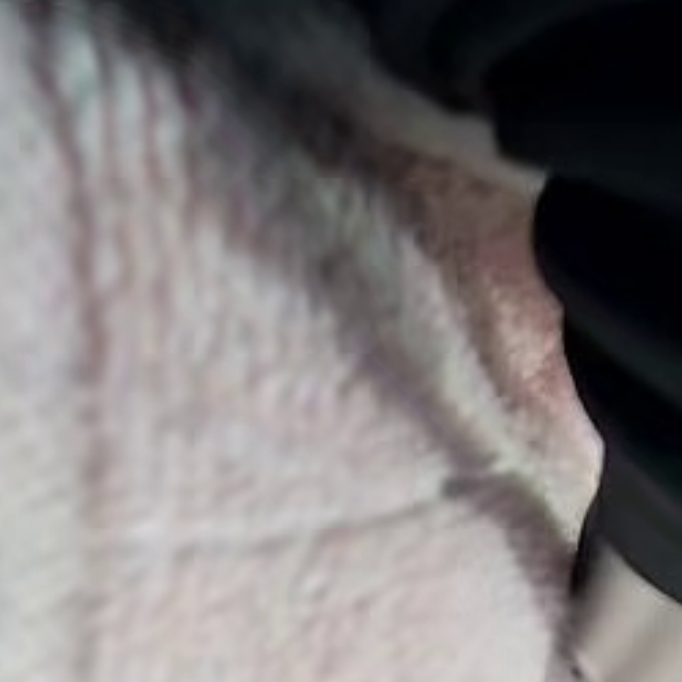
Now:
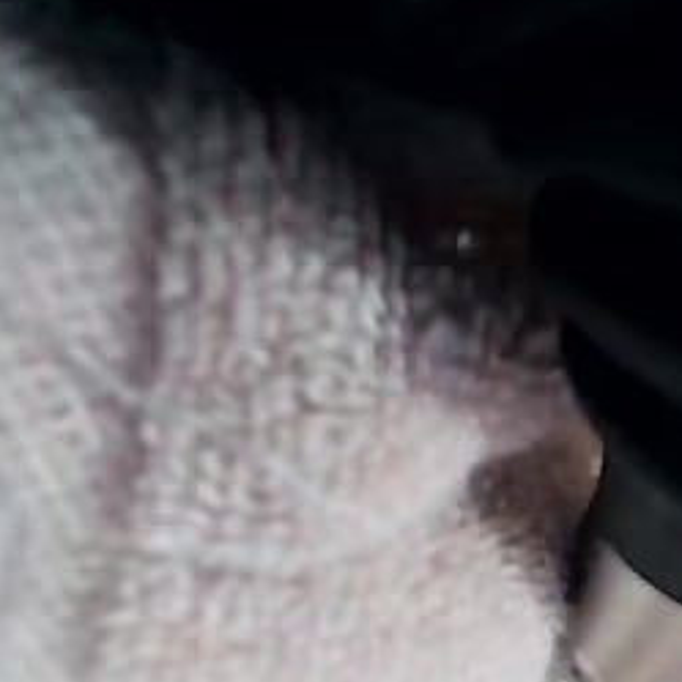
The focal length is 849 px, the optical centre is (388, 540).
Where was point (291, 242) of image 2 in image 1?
moved
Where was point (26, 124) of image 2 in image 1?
moved
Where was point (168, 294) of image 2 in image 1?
moved
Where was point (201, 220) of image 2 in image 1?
moved
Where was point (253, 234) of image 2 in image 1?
moved
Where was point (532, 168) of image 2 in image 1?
on the gripper
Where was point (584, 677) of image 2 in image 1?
moved
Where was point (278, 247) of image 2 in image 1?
moved
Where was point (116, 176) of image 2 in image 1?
moved
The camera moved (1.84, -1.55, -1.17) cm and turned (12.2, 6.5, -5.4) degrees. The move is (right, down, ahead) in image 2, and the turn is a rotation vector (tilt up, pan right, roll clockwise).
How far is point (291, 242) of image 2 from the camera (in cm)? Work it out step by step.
In image 1: it moved, so can't triangulate
Estimated depth ≈ 8.3 cm
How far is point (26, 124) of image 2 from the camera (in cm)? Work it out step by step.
In image 1: it moved, so can't triangulate
Estimated depth ≈ 7.8 cm
